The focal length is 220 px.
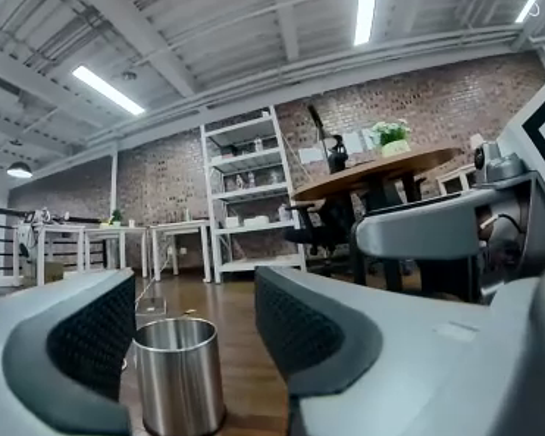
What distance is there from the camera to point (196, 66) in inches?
102.72

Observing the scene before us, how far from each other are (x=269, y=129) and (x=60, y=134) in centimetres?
441.7

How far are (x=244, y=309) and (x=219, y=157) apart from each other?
1773 mm

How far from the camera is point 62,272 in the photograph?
195.6cm

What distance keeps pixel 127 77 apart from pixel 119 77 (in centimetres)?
82.2

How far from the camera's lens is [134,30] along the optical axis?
1.385 metres

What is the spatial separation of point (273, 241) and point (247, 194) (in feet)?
2.577

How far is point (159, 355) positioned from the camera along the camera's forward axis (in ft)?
1.511

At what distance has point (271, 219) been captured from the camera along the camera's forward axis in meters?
3.136

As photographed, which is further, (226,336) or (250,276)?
(250,276)

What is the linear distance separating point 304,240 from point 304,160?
1527 millimetres

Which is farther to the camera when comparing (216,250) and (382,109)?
(382,109)

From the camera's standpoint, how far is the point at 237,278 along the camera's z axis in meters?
2.744

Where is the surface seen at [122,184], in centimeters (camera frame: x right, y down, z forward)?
(-272.2, -52.9, 342.5)

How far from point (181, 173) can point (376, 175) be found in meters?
3.031

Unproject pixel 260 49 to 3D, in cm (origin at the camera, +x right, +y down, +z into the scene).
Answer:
(-2.2, -235.0, 260.1)

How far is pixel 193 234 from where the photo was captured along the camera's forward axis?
327.4 cm

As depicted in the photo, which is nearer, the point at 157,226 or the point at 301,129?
the point at 157,226

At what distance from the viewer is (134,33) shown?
141.9 centimetres

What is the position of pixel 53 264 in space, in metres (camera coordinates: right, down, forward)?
(-2.467, 0.742, 1.841)

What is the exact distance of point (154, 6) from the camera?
1.425 meters
